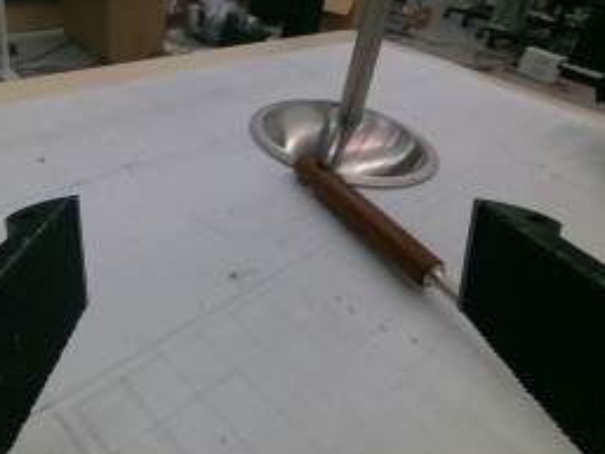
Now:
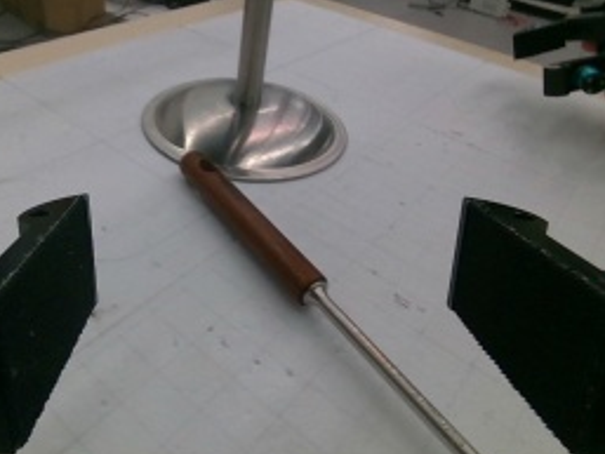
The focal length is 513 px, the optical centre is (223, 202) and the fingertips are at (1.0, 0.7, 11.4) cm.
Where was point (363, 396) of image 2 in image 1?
[484, 365]
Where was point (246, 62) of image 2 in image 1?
[352, 82]
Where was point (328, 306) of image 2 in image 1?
[447, 286]
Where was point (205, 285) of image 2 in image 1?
[329, 264]
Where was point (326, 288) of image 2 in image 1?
[444, 270]
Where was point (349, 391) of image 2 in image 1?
[471, 360]
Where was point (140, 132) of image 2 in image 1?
[249, 137]
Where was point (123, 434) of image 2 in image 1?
[275, 370]
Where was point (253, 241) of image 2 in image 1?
[369, 231]
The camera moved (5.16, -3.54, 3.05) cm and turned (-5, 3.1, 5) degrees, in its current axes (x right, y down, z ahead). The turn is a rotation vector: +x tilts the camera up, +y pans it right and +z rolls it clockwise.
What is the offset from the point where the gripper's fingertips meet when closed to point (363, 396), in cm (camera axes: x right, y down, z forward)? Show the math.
Same point in image 1: (484, 365)
Lens distortion: small
Without the rotation = (484, 365) rotated by (5, -3.1, -5) degrees = (455, 293)
Disparity in y = 293 - 396 = -103 px
Pixels from centre = 293 - 202 = 91 px
Depth = (focal length * move down - pixels from centre * move ahead) / disparity = (513 * (-3.54) - 91 * 3.05) / (-103) = (-1816.02 - 277.55) / (-103) = -2093.57 / (-103) = 20.3 cm
Right of the camera = (x - centre x) * depth / focal length = (363 - 223) * 20.3 / 513 = 5.5 cm
Down from the camera = (y - centre y) * depth / focal length = (396 - 202) * 20.3 / 513 = 7.7 cm
Offset = (right, down, depth) - fingertips = (5.5, 7.7, 20.3) - (1.0, 0.7, 11.4) = (4.5, 7.0, 8.9) cm
Is that point where the fingertips would close? no
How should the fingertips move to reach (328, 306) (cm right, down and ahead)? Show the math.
Same point in image 1: (447, 286)
Lens distortion: small
Without the rotation = (447, 286) rotated by (5, -3.1, -5) degrees = (417, 221)
Disparity in x = 417 - 328 = 89 px
Pixels from centre = 417 - 223 = 194 px
Depth = (focal length * move right - pixels from centre * move ahead) / disparity = (513 * 5.16 - 194 * 3.05) / 89 = (2647.08 - 591.7) / 89 = 2055.38 / 89 = 23.1 cm
Right of the camera = (x - centre x) * depth / focal length = (328 - 223) * 23.1 / 513 = 4.7 cm
Down from the camera = (y - centre y) * depth / focal length = (306 - 202) * 23.1 / 513 = 4.7 cm
Offset = (right, down, depth) - fingertips = (4.7, 4.7, 23.1) - (1.0, 0.7, 11.4) = (3.7, 4.0, 11.7) cm
Is that point where the fingertips would close? no
